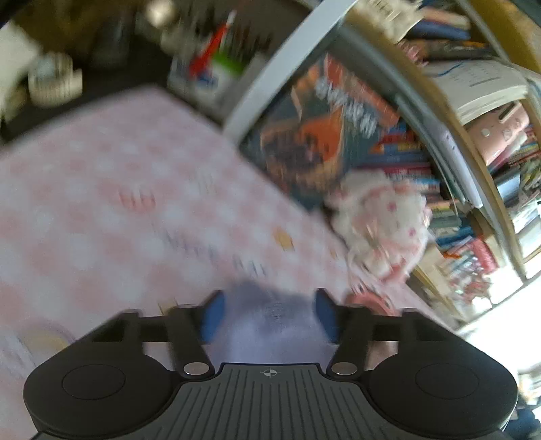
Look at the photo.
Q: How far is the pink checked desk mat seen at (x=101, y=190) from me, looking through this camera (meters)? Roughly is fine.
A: 0.22 meters
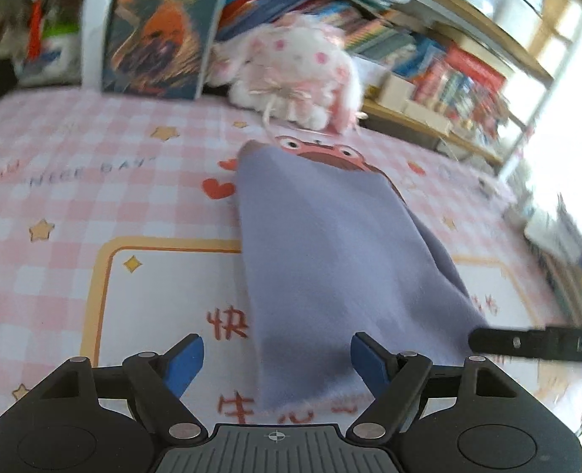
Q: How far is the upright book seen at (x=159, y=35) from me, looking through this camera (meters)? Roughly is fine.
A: 0.36 meters
